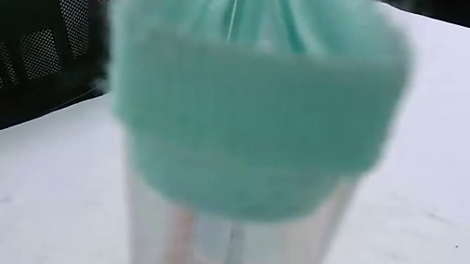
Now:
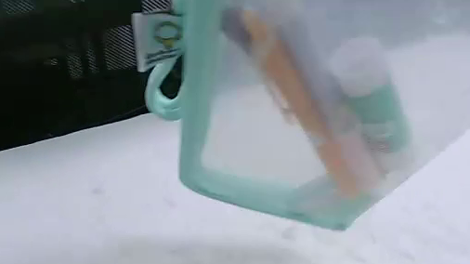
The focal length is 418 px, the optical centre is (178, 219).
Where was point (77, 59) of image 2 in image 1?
out of view
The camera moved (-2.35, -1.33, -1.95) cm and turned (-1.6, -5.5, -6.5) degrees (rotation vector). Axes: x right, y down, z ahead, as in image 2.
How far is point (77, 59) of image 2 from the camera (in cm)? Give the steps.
Match in image 1: out of view, so can't triangulate
Estimated depth ≈ 62.5 cm
